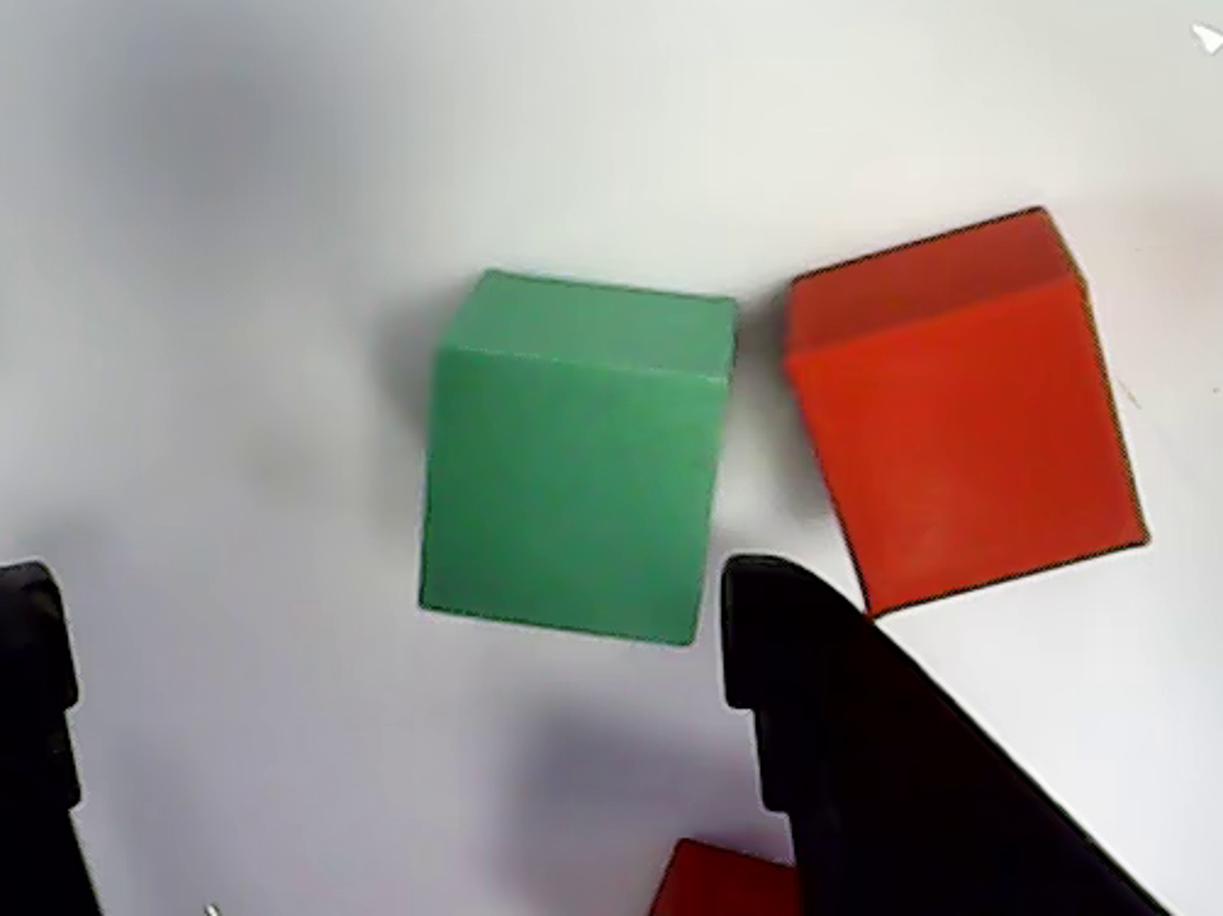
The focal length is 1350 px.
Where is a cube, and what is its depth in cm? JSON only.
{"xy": [581, 393], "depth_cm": 8.9}
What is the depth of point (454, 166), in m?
0.10
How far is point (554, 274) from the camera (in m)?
0.10
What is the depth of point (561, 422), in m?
0.09
